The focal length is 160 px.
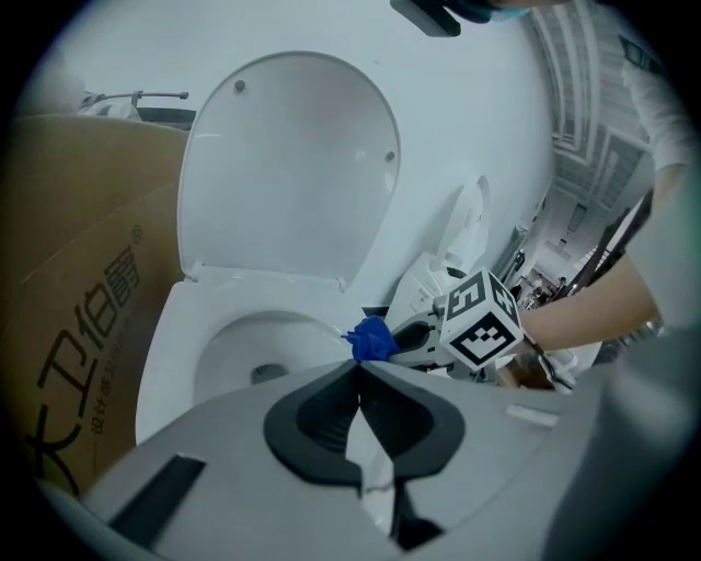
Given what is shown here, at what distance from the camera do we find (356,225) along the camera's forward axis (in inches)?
13.06

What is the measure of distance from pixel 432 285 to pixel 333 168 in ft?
2.049

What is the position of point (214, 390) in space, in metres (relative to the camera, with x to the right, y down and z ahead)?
(-0.243, 0.196, 0.208)

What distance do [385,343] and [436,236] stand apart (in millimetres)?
813

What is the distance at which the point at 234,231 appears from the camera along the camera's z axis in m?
0.237

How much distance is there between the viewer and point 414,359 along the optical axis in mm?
200

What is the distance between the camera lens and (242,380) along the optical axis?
293mm

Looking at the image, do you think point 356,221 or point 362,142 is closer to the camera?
point 362,142

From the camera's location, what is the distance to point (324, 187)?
0.872ft

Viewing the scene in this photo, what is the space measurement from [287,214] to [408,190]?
54.7 centimetres

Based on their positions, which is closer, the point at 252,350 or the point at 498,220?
the point at 252,350

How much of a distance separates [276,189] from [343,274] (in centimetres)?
23.0

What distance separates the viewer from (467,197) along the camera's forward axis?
634 mm

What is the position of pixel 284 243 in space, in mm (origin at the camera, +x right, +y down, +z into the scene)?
(-125, -66, 290)

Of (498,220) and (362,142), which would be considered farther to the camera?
(498,220)

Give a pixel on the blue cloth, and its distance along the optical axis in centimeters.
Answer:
(372,340), 23.4 centimeters

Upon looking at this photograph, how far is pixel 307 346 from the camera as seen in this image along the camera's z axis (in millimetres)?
378

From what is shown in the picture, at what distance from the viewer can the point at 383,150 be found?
0.874 ft
